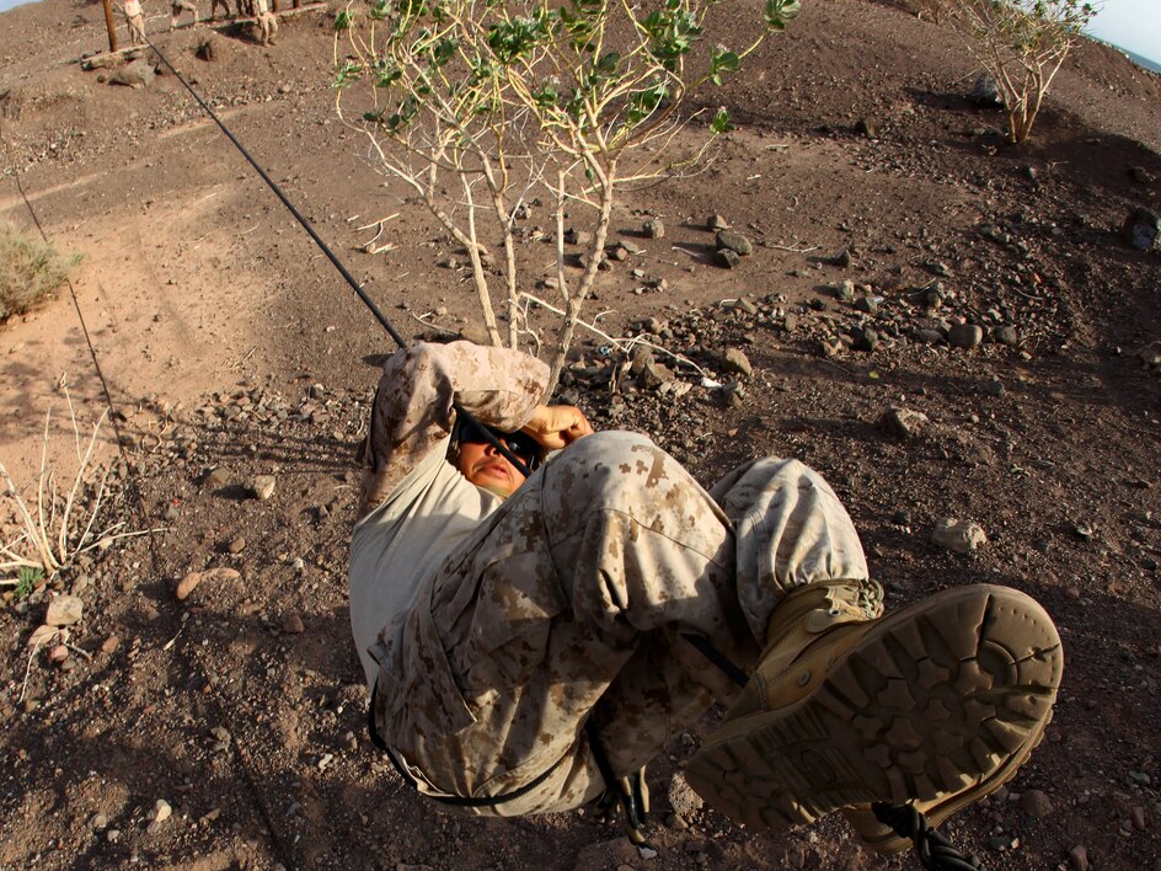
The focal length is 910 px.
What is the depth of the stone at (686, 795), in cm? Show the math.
Opposite edges: (670, 780), (696, 815)
Physical size: about 14.0 cm
Size in the image = sqrt((696 - 670)^2 + (815 - 780)^2) = 44 px
Distance from the camera = focal length * physical size / size in the image = 910 * 14.0 / 44 = 289.5 cm
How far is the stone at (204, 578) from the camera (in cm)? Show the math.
Opposite edges: (175, 595), (238, 570)
Physical size: about 32.0 cm
Size in the image = sqrt((238 - 175)^2 + (595 - 570)^2) = 68 px
Distance from the camera = focal length * physical size / size in the image = 910 * 32.0 / 68 = 428.2 cm
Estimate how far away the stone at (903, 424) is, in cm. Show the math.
Opposite edges: (881, 414), (924, 430)
Physical size: about 21.8 cm
Size in the image = sqrt((924 - 881)^2 + (430 - 414)^2) = 46 px
Distance from the camera = focal length * physical size / size in the image = 910 * 21.8 / 46 = 431.3 cm
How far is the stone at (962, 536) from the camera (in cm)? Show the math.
Opposite edges: (934, 525), (986, 543)
Physical size: about 22.0 cm
Size in the image = sqrt((986 - 934)^2 + (543 - 525)^2) = 55 px
Distance from the camera = focal length * physical size / size in the image = 910 * 22.0 / 55 = 364.0 cm
